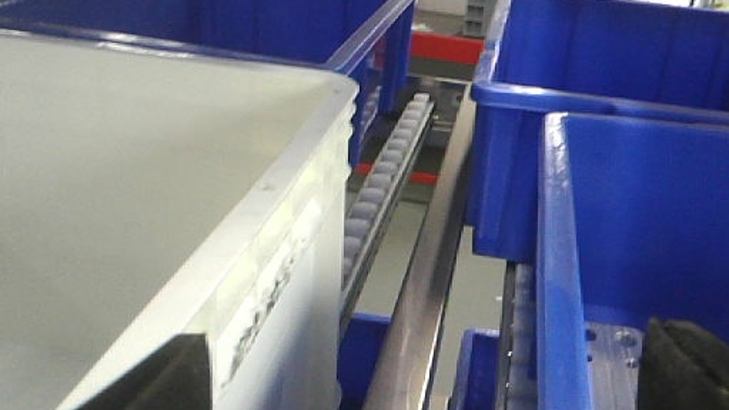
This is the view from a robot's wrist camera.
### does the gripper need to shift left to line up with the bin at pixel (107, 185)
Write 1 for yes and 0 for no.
1

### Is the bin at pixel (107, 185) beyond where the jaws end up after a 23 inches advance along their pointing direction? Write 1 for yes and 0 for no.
0

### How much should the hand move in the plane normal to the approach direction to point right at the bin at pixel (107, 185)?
left by 7.8 inches, down by 3.3 inches

